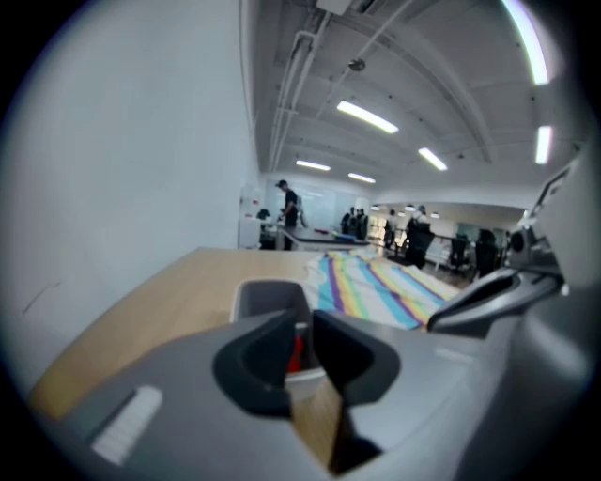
Order pixel <349, 145> and pixel <277, 177> by distance to the camera: which is closest?
[a] pixel <277, 177>
[b] pixel <349, 145>
Answer: b
Which one's nearer, pixel <218, 262> or pixel <325, 202>?
[a] pixel <218, 262>
[b] pixel <325, 202>
Answer: a
what is distance of pixel <188, 162> to the camera
[a] 0.45 metres
[b] 0.21 metres
Answer: a
Pixel <297, 173> — depth?
[a] 1.22 metres
[b] 4.66 metres
[c] 2.39 metres
[d] 0.63 metres
Answer: b
Please compute the straight-line distance between pixel <349, 145> and pixel <218, 262>.
[a] 22.02 metres
[b] 5.00 metres
[c] 46.22 metres
[d] 10.49 metres
Answer: b
What's the spatial distance between pixel <188, 162> and pixel <387, 137>?
[a] 9.18 metres
[b] 2.35 metres
[c] 4.65 metres
Answer: c
I need to know: is pixel <387, 137> over 2 metres from the camera?
[a] No
[b] Yes
Answer: b
